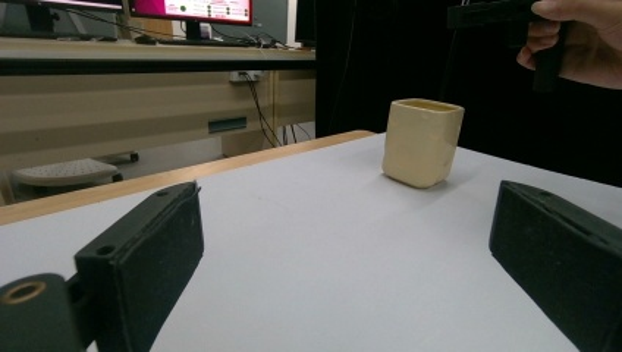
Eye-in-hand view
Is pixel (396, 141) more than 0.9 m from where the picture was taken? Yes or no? no
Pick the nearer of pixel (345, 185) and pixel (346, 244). pixel (346, 244)
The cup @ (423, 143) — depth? 0.413 m
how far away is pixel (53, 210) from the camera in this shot 0.373 m
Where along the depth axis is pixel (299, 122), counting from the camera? 1.872 m
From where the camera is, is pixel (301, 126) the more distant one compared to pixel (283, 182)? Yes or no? yes
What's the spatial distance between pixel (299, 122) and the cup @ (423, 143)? 1.500 m
